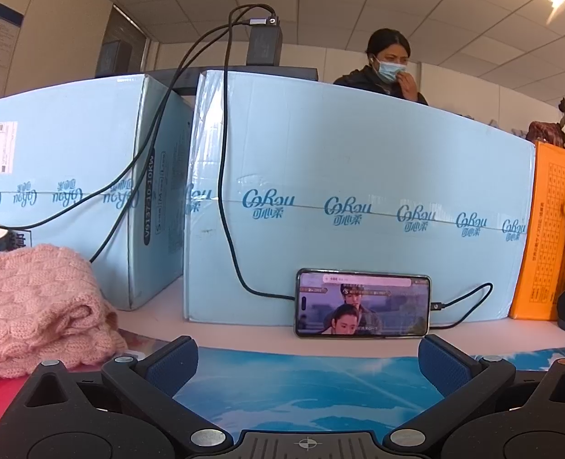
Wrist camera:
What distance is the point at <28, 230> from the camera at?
0.367 meters.
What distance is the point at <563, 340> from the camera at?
0.344 meters.
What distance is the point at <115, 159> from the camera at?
0.344 meters.
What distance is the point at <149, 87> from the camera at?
0.340 meters.
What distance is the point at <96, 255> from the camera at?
0.341 meters.
